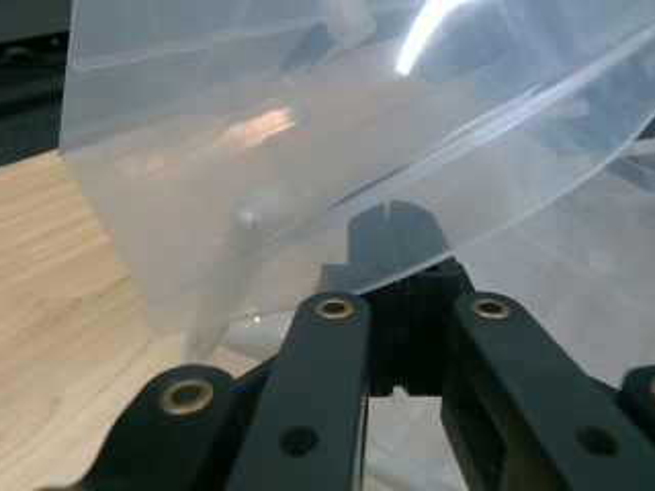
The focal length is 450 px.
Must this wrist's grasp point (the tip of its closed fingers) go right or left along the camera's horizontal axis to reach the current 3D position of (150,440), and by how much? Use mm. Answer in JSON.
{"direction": "left", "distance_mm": 32}

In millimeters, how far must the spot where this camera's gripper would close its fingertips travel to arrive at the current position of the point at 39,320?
300

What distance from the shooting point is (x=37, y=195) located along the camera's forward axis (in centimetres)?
39.9

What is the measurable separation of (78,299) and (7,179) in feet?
0.539

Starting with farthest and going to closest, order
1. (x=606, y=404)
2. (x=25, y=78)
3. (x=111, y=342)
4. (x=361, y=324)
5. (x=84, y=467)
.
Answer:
(x=25, y=78), (x=111, y=342), (x=84, y=467), (x=361, y=324), (x=606, y=404)

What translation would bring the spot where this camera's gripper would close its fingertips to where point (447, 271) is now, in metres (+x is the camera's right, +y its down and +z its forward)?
(0.013, 0.010, -0.019)

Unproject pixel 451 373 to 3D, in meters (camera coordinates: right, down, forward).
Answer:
(0.024, 0.025, 0.085)

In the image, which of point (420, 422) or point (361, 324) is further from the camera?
point (420, 422)

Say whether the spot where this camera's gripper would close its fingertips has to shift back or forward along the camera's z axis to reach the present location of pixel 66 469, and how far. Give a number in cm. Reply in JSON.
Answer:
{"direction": "forward", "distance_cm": 14.6}

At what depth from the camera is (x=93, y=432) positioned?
0.267m

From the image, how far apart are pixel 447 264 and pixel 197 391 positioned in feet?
0.177

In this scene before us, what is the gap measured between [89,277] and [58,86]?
1715 millimetres

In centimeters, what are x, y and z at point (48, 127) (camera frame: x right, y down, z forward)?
(-93.5, -39.5, 153.7)

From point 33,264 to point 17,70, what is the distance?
1.828 meters

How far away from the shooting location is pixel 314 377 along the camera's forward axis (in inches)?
2.46

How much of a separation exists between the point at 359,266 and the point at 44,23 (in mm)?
1784

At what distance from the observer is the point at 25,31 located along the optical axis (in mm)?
1439

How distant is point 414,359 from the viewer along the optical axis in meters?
0.091

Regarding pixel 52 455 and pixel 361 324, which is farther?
pixel 52 455

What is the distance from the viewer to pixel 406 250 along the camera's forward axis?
0.093 metres

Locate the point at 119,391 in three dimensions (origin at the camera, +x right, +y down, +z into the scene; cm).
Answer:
(-13.0, 9.2, 28.6)

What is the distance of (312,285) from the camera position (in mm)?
105

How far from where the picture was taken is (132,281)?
348 millimetres

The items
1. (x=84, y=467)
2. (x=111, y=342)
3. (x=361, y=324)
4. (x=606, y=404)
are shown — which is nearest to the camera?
(x=606, y=404)

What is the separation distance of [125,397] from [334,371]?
0.870 feet

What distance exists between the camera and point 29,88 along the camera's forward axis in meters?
1.676

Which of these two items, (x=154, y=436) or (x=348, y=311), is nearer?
(x=154, y=436)
